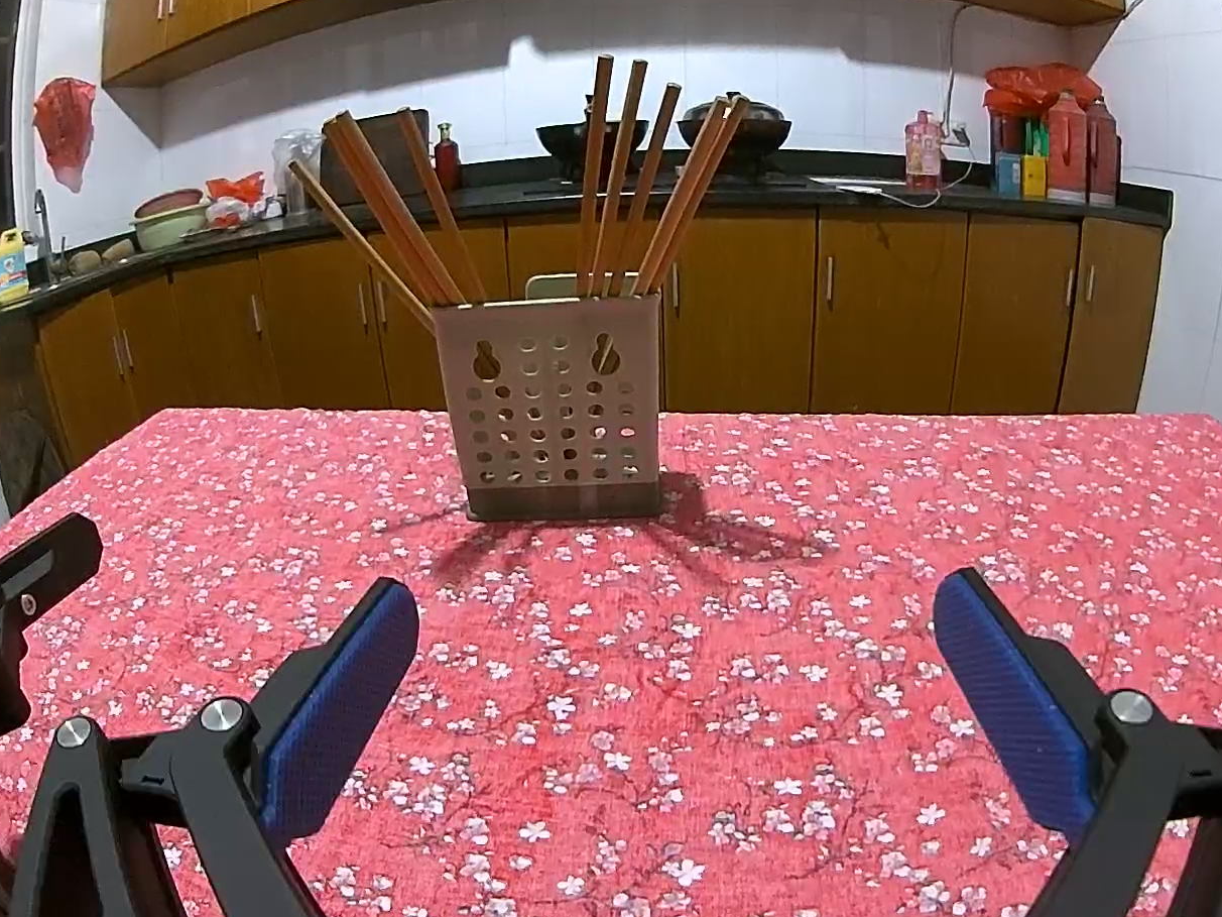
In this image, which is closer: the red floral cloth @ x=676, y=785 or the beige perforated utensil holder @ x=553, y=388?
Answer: The red floral cloth.
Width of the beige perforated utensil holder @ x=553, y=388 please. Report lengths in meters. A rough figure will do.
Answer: About 0.13 meters.
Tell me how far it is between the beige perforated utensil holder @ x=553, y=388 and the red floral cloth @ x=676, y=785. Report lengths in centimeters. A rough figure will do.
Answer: About 23 centimeters.
